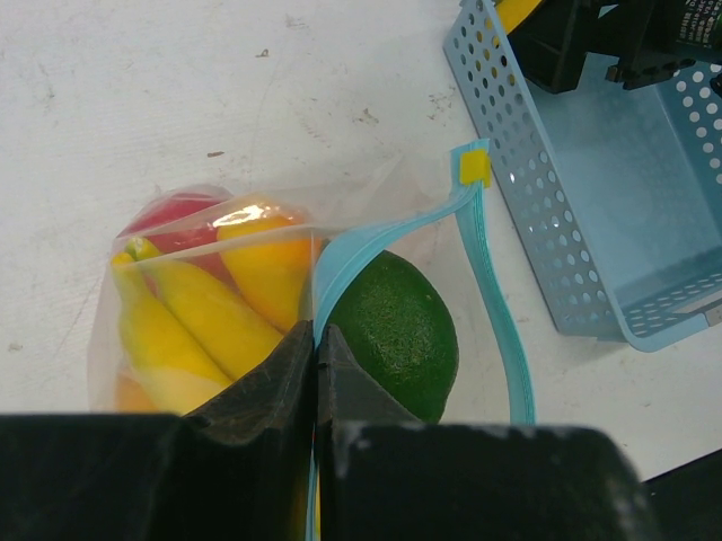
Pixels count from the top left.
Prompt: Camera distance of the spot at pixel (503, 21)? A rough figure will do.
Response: 375 millimeters.

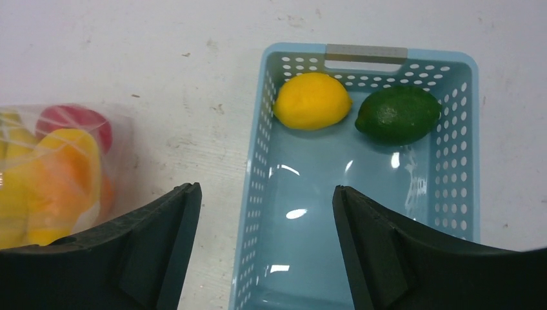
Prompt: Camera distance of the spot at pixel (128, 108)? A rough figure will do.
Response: 391 millimeters.

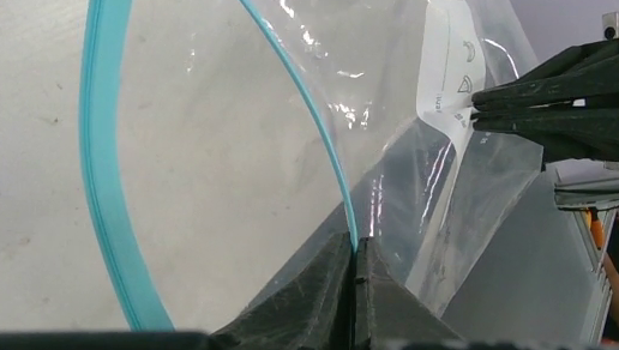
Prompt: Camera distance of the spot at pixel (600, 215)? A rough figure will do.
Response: 1049 millimeters.

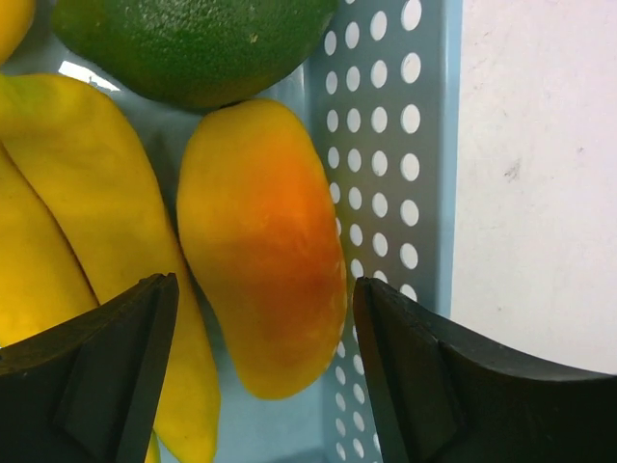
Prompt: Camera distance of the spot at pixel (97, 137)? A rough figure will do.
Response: 119 millimeters.

